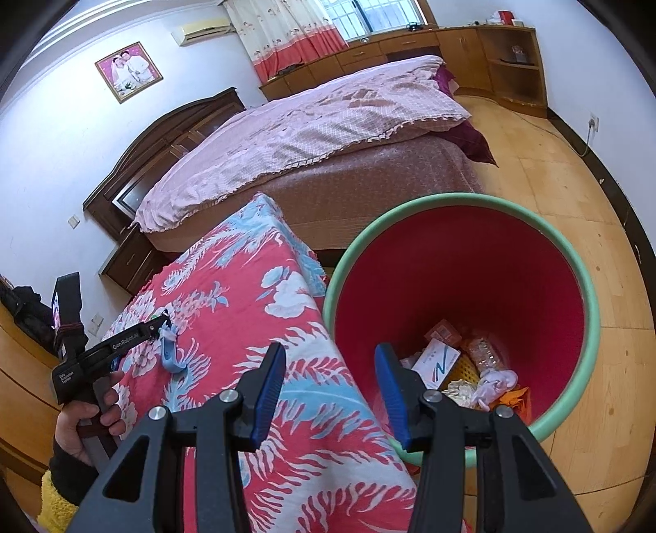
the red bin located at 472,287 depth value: 29.6 centimetres.
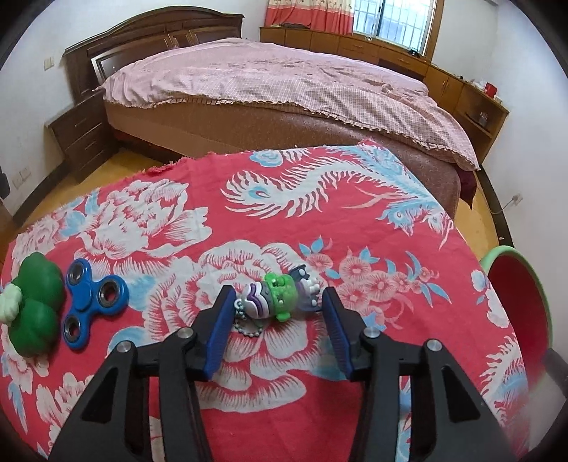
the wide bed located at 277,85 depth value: 59.3 centimetres.
